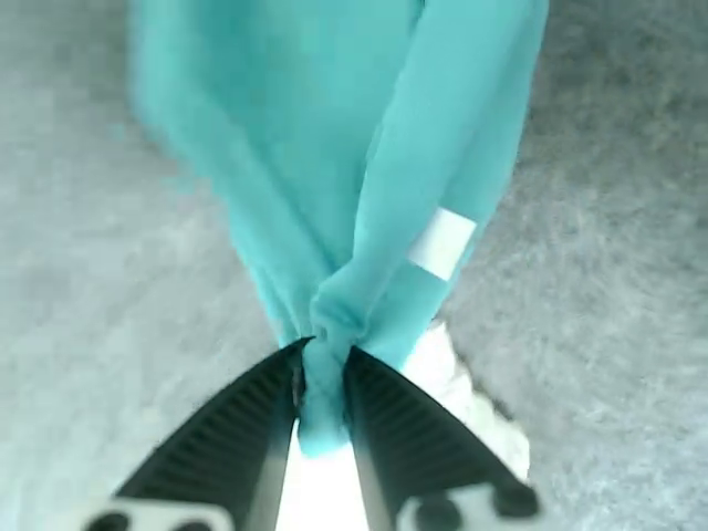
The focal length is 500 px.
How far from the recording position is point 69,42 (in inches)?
5.79

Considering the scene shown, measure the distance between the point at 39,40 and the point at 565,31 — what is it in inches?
6.15

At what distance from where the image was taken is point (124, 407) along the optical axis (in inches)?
8.09

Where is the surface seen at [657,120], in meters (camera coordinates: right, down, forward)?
(0.099, -0.048, 0.162)

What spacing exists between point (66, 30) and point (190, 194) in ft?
0.19

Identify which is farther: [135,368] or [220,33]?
[135,368]

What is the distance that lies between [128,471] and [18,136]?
145mm

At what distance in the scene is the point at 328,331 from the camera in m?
0.13

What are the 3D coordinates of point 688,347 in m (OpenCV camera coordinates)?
(0.131, 0.032, 0.196)

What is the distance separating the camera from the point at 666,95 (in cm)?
16.0

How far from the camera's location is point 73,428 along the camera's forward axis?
0.21 m

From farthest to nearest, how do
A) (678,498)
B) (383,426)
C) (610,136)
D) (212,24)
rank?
(678,498) > (610,136) > (212,24) > (383,426)

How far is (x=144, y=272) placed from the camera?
0.18 meters

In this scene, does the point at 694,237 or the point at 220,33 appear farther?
the point at 694,237

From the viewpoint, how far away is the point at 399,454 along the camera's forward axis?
91mm

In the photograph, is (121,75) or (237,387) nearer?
(237,387)

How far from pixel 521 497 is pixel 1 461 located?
23.4 centimetres

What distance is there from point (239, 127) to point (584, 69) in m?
0.11

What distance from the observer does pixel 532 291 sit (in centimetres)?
18.7

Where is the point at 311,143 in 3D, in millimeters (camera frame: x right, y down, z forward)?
(-13, -38, 153)

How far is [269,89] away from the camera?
0.15 meters

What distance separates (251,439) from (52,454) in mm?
171

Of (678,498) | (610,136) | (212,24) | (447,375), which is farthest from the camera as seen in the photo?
(678,498)
